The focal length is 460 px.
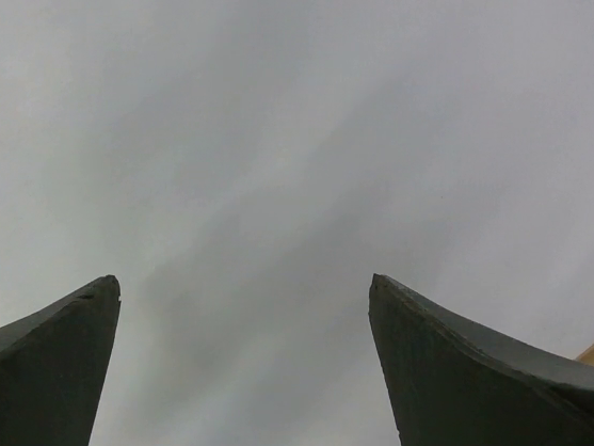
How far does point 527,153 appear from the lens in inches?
8.77

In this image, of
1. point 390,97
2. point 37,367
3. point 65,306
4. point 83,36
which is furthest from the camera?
point 390,97

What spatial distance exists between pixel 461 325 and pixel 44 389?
0.294ft

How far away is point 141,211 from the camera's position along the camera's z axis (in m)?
0.178

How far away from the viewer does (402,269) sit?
211 millimetres

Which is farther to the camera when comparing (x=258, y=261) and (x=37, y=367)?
(x=258, y=261)

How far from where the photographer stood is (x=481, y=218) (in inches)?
8.64

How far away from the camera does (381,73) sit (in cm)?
20.0

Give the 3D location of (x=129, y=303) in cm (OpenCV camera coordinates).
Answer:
(-6.8, 3.3, 18.0)

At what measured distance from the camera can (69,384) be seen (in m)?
0.103

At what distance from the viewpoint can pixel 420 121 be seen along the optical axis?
207 mm

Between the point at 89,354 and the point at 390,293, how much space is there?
8.3 cm

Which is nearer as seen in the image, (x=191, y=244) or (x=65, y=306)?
(x=65, y=306)

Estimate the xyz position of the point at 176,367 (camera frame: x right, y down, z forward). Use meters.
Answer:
(-0.051, 0.061, 0.188)

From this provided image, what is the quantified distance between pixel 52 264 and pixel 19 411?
0.337 feet

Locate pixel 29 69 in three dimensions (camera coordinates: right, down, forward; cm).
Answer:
(-10.0, -5.7, 16.1)

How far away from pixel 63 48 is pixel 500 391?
175 mm

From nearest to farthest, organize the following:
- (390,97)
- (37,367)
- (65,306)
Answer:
(37,367) → (65,306) → (390,97)

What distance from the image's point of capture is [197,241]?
185 mm

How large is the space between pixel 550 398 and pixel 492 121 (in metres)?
0.175

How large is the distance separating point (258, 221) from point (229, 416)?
0.283ft

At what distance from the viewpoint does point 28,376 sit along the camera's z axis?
3.26 inches
